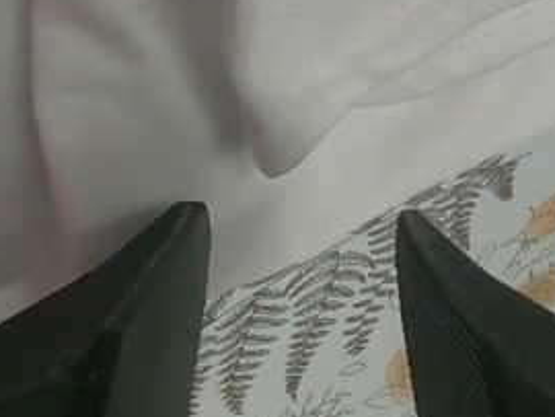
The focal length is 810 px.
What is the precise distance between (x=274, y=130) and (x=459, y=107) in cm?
5.8

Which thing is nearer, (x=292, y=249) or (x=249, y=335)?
(x=292, y=249)

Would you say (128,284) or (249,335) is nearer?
(128,284)

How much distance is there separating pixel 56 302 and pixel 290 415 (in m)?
0.158

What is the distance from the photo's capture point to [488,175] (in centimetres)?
22.3

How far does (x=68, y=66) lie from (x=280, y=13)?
0.036m

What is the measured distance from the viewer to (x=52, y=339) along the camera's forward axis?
3.41 inches

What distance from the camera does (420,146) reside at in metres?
0.183

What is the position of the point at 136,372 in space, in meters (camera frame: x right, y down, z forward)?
(-0.016, 0.018, 0.094)

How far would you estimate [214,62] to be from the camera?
140 mm

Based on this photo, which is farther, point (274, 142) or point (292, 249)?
point (292, 249)

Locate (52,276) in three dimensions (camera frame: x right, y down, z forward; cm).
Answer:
(-4.6, 1.3, 16.8)

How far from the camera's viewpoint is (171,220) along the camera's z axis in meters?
0.134

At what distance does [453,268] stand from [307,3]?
0.051 meters

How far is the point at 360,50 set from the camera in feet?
0.483

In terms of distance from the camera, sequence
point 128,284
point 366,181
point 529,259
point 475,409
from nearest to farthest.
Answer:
point 475,409
point 128,284
point 366,181
point 529,259

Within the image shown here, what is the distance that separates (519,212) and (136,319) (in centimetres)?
17.3

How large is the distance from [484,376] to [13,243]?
108mm

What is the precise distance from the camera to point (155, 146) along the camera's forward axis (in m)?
0.145

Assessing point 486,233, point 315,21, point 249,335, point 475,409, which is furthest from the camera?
point 486,233

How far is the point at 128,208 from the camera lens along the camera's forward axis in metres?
0.149

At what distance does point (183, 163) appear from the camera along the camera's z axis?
15.1 centimetres

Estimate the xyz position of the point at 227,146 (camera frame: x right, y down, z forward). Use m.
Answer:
(-0.009, -0.012, 0.153)
